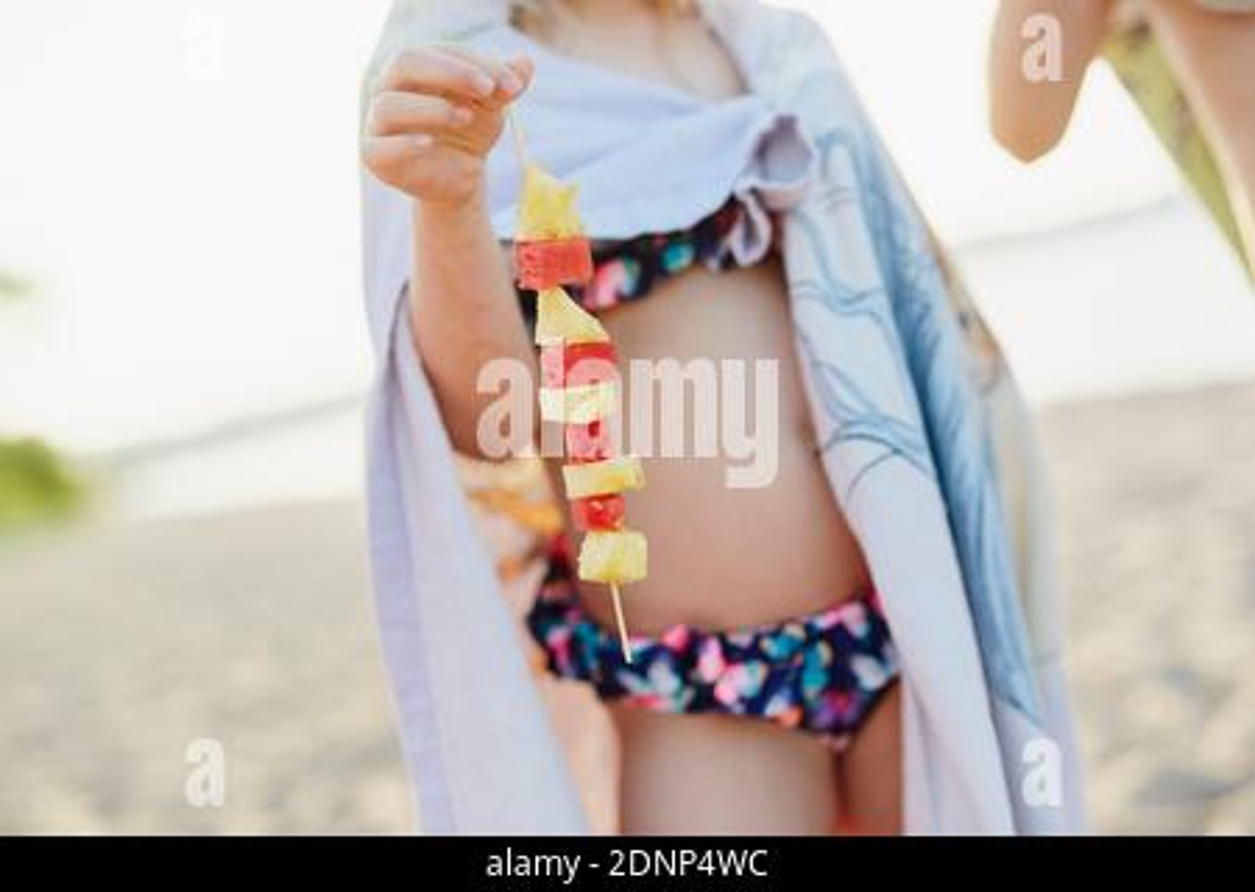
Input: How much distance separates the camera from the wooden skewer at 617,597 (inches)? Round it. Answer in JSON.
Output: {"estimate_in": 49}
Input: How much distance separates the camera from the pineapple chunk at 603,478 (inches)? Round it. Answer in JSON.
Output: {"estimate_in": 47}
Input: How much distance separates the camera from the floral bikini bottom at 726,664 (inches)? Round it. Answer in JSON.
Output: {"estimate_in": 52}
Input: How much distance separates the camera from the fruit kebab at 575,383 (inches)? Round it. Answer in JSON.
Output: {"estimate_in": 47}
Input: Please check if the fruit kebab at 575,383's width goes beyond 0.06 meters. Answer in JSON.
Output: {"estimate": false}
